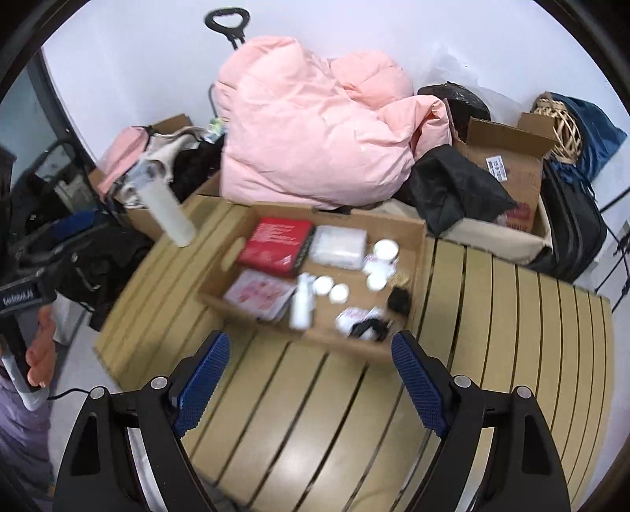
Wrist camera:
How far from the camera would you say the slatted table seen at (492,315) is?
It's about 30.4 cm away.
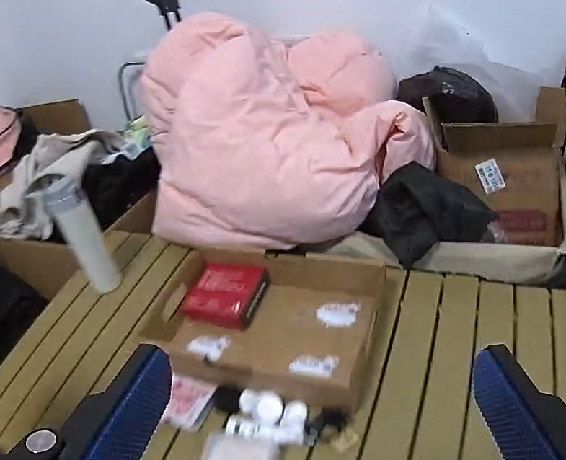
How far from the camera would you say the spot at (277,231) is?
It's about 73.3 cm away.
